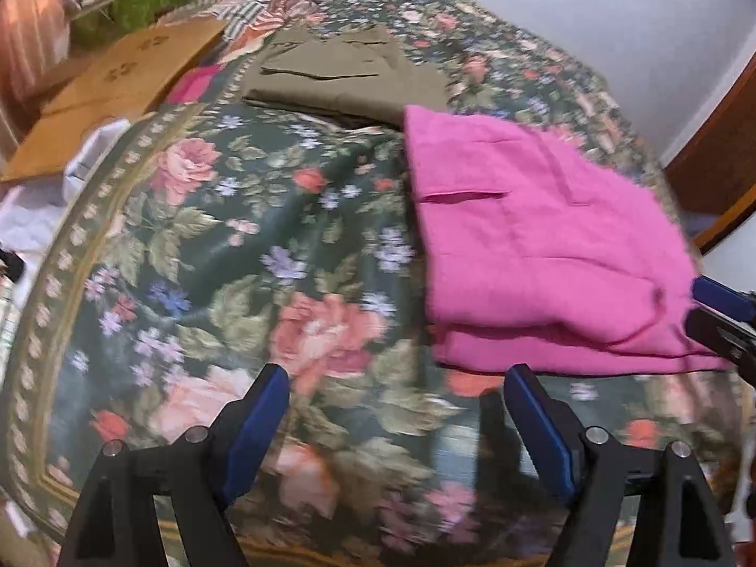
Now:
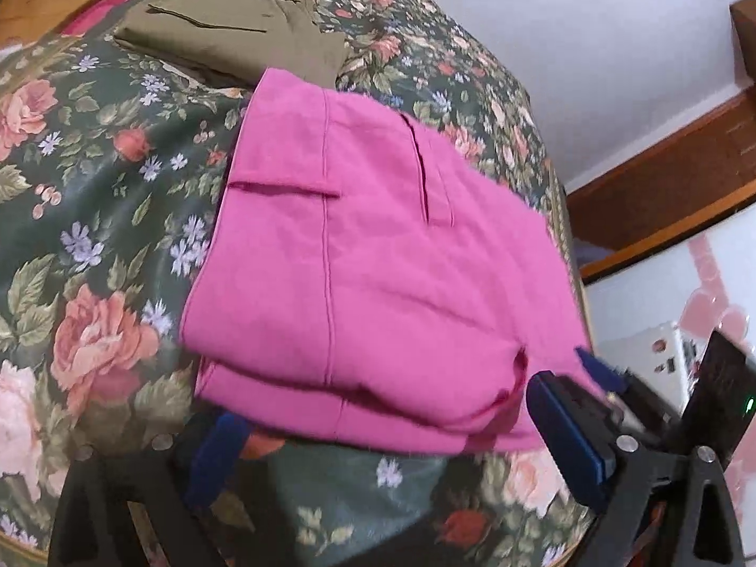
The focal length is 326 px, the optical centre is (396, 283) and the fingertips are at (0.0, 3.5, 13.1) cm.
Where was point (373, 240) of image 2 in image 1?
[541, 223]
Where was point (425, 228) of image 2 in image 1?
[572, 209]
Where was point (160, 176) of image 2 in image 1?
[342, 203]
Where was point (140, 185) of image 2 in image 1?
[323, 213]
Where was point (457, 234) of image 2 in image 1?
[594, 210]
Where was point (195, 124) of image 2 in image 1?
[355, 159]
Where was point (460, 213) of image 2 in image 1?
[592, 194]
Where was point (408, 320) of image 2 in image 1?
[583, 274]
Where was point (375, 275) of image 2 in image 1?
[550, 247]
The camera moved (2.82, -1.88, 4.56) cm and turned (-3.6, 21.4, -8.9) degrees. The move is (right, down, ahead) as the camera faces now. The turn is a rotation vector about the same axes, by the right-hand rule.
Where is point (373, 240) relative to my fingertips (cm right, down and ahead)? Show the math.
In image 1: (541, 223)
Lens distortion: too large to triangulate
Depth by eye ≈ 13.1 cm
Right of the camera = (x - centre x) · depth / focal length = (373 - 396) · 13.1 / 326 = -0.9 cm
Down from the camera = (y - centre y) · depth / focal length = (240 - 283) · 13.1 / 326 = -1.7 cm
From the fingertips = (right, down, depth) - fingertips = (-0.9, -1.7, 13.1) - (0.0, 3.5, 13.1) = (-0.9, -5.2, 0.0) cm
Between the fingers? no
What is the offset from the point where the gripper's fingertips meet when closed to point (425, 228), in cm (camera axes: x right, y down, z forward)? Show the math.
In image 1: (572, 209)
Lens distortion: too large to triangulate
Depth by eye ≈ 15.3 cm
Right of the camera = (x - centre x) · depth / focal length = (425 - 396) · 15.3 / 326 = 1.4 cm
Down from the camera = (y - centre y) · depth / focal length = (228 - 283) · 15.3 / 326 = -2.6 cm
From the fingertips = (right, down, depth) - fingertips = (1.4, -2.6, 15.3) - (0.0, 3.5, 13.1) = (1.4, -6.1, 2.2) cm
Between the fingers? no
